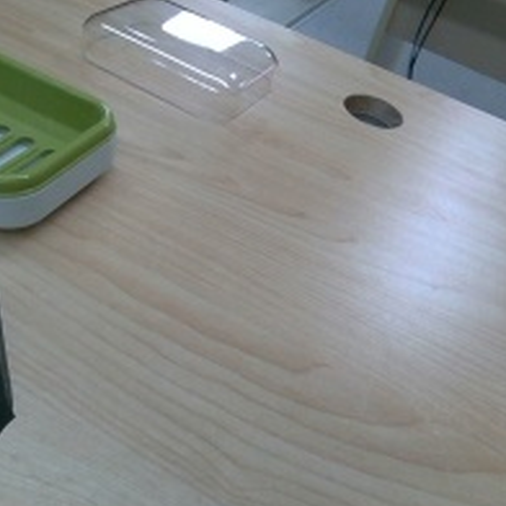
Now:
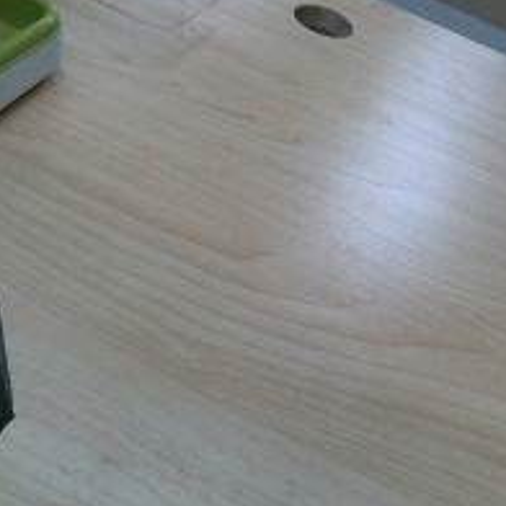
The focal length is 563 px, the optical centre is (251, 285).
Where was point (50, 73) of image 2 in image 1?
[105, 171]
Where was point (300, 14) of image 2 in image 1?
[350, 104]
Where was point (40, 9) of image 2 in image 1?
[96, 113]
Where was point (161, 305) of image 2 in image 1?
[214, 425]
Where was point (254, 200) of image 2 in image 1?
[308, 305]
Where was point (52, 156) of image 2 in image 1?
[108, 258]
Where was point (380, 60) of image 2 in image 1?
[431, 151]
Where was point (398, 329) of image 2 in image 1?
[462, 452]
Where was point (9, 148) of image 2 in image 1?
[65, 250]
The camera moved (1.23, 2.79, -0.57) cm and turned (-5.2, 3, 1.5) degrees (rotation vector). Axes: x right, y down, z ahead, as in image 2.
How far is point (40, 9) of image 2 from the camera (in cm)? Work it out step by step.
Match in image 1: (96, 113)
Lens distortion: small
Corrected for the turn = (96, 113) rotated by (5.2, -3, -1.5) degrees = (53, 57)
Shift in y = 57 - 9 = 48 px
Pixels from centre = 57 - 285 = -228 px
Depth = (focal length · move down - pixels from centre · move ahead) / shift = (563 · 2.79 - (-228) · (-0.57)) / 48 = (1570.77 - 129.96) / 48 = 1440.81 / 48 = 30.0 cm
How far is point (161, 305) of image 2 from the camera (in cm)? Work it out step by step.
Match in image 1: (214, 425)
Lens distortion: small
Corrected for the turn = (214, 425) rotated by (5.2, -3, -1.5) degrees = (188, 374)
Shift in y = 374 - 305 = 69 px
Pixels from centre = 374 - 285 = 89 px
Depth = (focal length · move down - pixels from centre · move ahead) / shift = (563 · 2.79 - 89 · (-0.57)) / 69 = (1570.77 - (-50.73)) / 69 = 1621.5 / 69 = 23.5 cm
